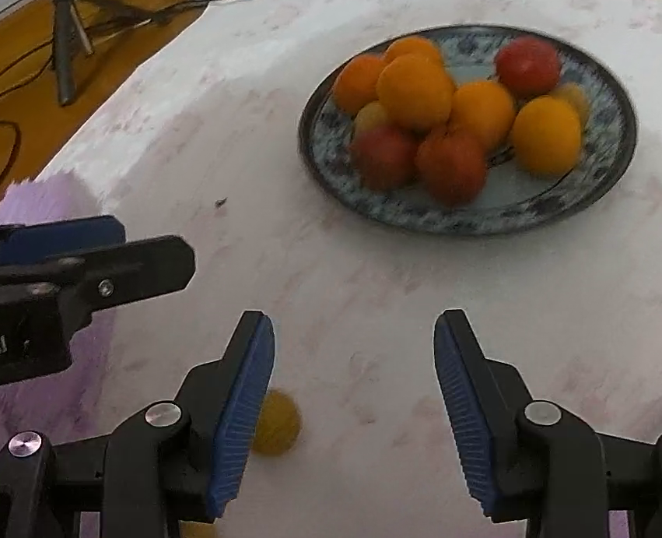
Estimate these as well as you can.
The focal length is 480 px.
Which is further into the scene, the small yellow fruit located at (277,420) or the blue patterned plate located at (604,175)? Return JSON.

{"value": "blue patterned plate"}

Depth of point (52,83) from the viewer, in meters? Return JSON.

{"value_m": 0.47}

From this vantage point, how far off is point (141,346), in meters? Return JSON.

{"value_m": 0.21}

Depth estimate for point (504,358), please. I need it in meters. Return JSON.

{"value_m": 0.17}

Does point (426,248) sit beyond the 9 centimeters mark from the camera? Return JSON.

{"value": true}

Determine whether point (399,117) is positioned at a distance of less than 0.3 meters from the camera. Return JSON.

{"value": true}

